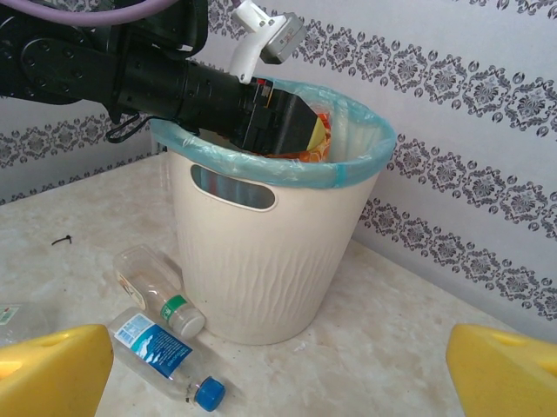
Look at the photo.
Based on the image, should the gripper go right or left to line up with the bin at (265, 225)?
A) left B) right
A) left
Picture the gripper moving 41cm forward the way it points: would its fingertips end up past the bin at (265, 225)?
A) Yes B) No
A) Yes
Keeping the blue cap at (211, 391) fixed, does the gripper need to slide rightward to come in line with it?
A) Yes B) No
B) No
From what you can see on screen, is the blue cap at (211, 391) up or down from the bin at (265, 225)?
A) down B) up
A) down
